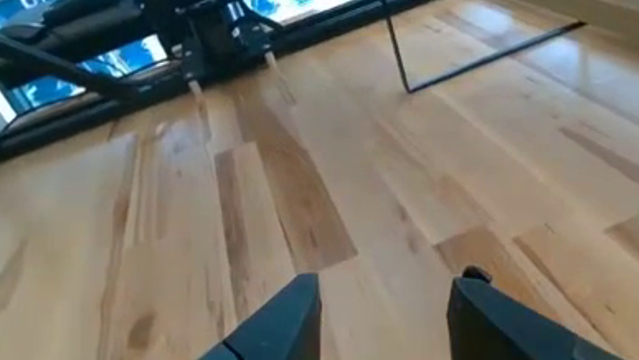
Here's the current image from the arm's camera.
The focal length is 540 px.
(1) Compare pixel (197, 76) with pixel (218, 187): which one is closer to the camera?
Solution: pixel (218, 187)
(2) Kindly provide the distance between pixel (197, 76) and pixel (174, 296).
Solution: 41.0 centimeters
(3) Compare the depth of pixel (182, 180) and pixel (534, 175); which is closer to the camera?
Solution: pixel (534, 175)
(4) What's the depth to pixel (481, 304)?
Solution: 8.7 centimeters
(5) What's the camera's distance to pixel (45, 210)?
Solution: 56.0 centimeters
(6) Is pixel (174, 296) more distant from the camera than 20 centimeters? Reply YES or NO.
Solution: YES
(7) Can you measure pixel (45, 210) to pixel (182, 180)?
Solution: 15.9 centimeters
